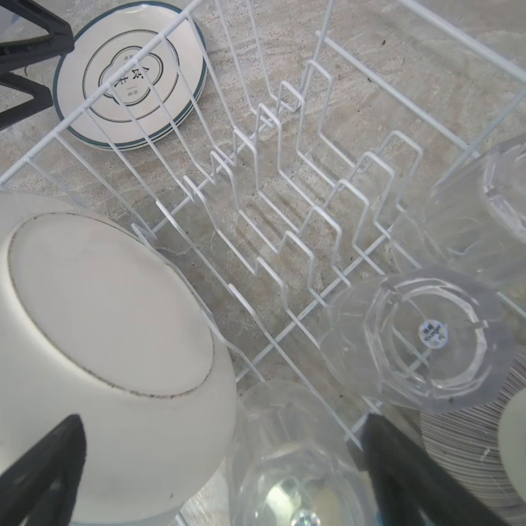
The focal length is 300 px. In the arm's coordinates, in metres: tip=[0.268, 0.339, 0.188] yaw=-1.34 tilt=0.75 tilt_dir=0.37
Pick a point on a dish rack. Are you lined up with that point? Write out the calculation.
Dish rack: pixel (268, 194)
Where the gripper would land if lowered vertically: (247, 381)
Offset right in the picture ≈ 0.026 m
Offset up in the picture ≈ 0.166 m
Picture right, in the arm's axes = (cos(yaw), sin(yaw)) = (cos(-1.34), sin(-1.34)) = (0.229, -0.973)
Picture up, in the arm's axes = (-sin(yaw), cos(yaw)) = (0.973, 0.229)
Move = offset right × picture right + offset up × picture up = 0.026 × (0.229, -0.973) + 0.166 × (0.973, 0.229) = (0.167, 0.013) m
Target = tip + move = (0.268, 0.339) + (0.167, 0.013) = (0.435, 0.352) m
Length of the move = √(0.167² + 0.013²) = 0.168 m
Lined up (within 0.02 m)? 0.168 ≥ 0.02, so no
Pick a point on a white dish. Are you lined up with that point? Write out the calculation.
White dish: pixel (52, 322)
Where the gripper would land if lowered vertically: (247, 381)
Offset right in the picture ≈ -0.075 m
Offset up in the picture ≈ 0.035 m
Picture right, in the arm's axes = (cos(yaw), sin(yaw)) = (cos(-1.34), sin(-1.34)) = (0.229, -0.973)
Picture up, in the arm's axes = (-sin(yaw), cos(yaw)) = (0.973, 0.229)
Move = offset right × picture right + offset up × picture up = -0.075 × (0.229, -0.973) + 0.035 × (0.973, 0.229) = (0.017, 0.081) m
Target = tip + move = (0.268, 0.339) + (0.017, 0.081) = (0.285, 0.420) m
Length of the move = √(0.017² + 0.081²) = 0.083 m
Lined up (within 0.02 m)? 0.083 ≥ 0.02, so no
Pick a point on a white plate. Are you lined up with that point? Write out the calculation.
White plate: pixel (113, 37)
Where the gripper would land if lowered vertically: (247, 381)
Offset right in the picture ≈ -0.149 m
Offset up in the picture ≈ 0.365 m
Picture right, in the arm's axes = (cos(yaw), sin(yaw)) = (cos(-1.34), sin(-1.34)) = (0.229, -0.973)
Picture up, in the arm's axes = (-sin(yaw), cos(yaw)) = (0.973, 0.229)
Move = offset right × picture right + offset up × picture up = -0.149 × (0.229, -0.973) + 0.365 × (0.973, 0.229) = (0.321, 0.229) m
Target = tip + move = (0.268, 0.339) + (0.321, 0.229) = (0.589, 0.568) m
Length of the move = √(0.321² + 0.229²) = 0.394 m
Lined up (within 0.02 m)? 0.394 ≥ 0.02, so no
